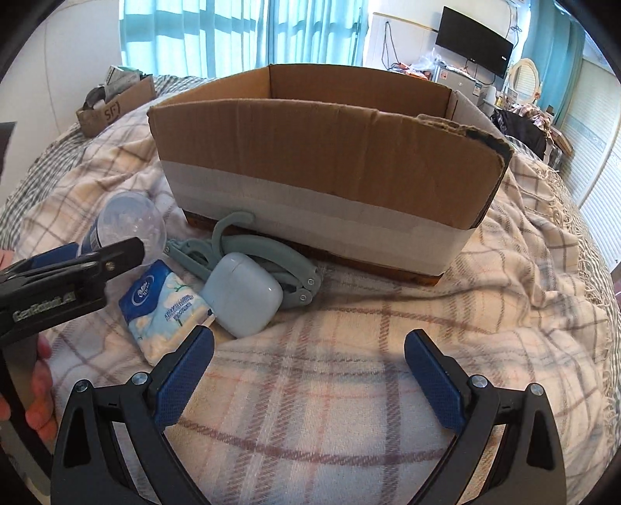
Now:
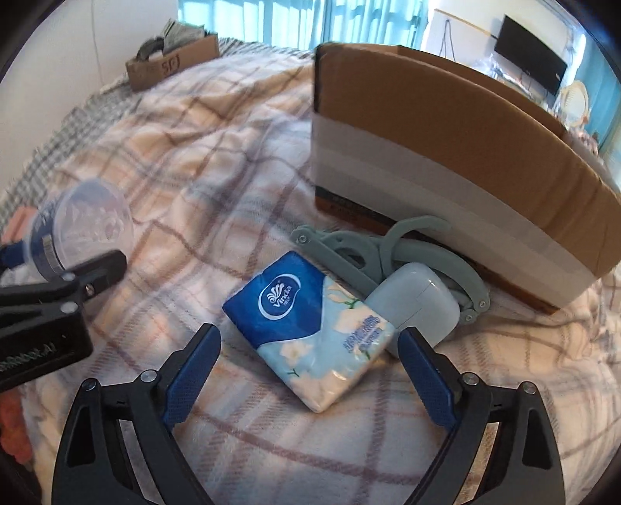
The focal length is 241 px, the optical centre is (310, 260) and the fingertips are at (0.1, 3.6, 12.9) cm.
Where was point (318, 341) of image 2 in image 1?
[153, 315]
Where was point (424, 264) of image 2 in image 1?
[242, 253]
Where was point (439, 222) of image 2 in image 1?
[242, 216]
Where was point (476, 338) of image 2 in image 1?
[313, 315]
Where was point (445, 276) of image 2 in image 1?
[266, 260]
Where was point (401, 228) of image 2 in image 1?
[219, 227]
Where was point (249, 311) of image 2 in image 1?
[127, 302]
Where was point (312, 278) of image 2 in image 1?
[162, 275]
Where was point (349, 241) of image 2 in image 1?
[194, 245]
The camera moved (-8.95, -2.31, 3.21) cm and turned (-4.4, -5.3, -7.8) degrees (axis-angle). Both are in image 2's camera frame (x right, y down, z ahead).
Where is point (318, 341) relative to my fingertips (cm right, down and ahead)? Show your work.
Same point in image 1: (153, 315)
Lens distortion: too large to triangulate
Depth by eye ≈ 9.8 cm
Right of the camera = (x − centre x) × depth ÷ focal length = (318 − 310) × 9.8 ÷ 241 = 0.3 cm
Down from the camera = (y − centre y) × depth ÷ focal length = (341 − 260) × 9.8 ÷ 241 = 3.3 cm
Offset = (right, down, depth) − fingertips = (0.3, 3.3, 9.8) − (0.1, 3.6, 12.9) = (0.2, -0.3, -3.1) cm
If I closed now, would that point be between the fingertips? maybe
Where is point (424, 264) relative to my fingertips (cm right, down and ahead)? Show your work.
Same point in image 1: (242, 253)
Lens distortion: too large to triangulate
Depth by eye ≈ 11.8 cm
Right of the camera ≈ 6.1 cm
Down from the camera ≈ 0.2 cm
Offset = (right, down, depth) − fingertips = (6.1, 0.2, 11.8) − (0.1, 3.6, 12.9) = (6.0, -3.4, -1.1) cm
If I closed now, would that point be between the fingertips? no
